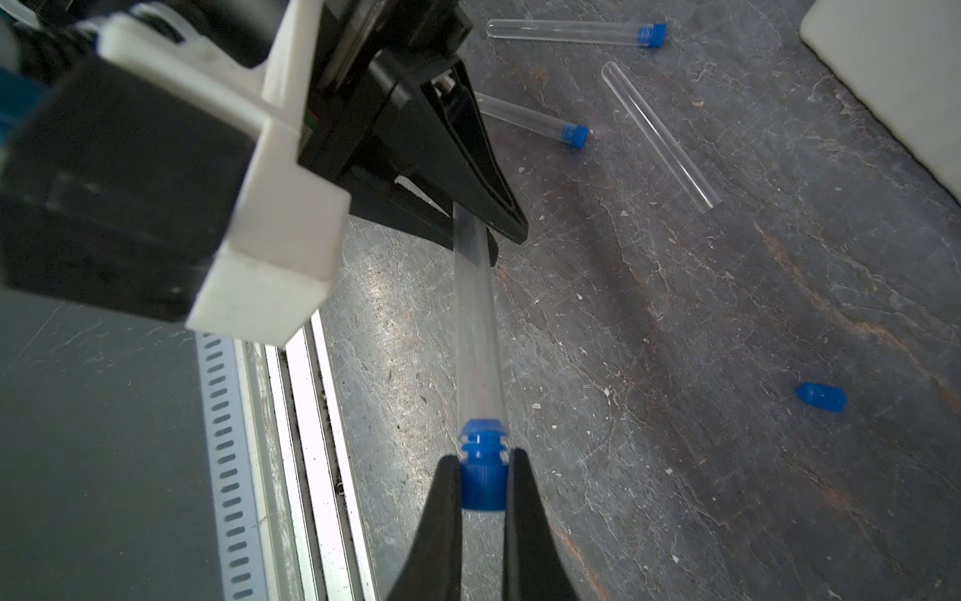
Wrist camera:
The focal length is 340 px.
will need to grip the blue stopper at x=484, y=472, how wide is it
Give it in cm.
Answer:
Best guess: 1.2 centimetres.
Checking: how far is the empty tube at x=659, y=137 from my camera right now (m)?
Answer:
Its depth is about 0.289 metres.
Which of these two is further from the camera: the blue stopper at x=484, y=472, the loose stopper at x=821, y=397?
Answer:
The loose stopper, I'd say.
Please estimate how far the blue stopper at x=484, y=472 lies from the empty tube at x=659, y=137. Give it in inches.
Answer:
~12.0 inches
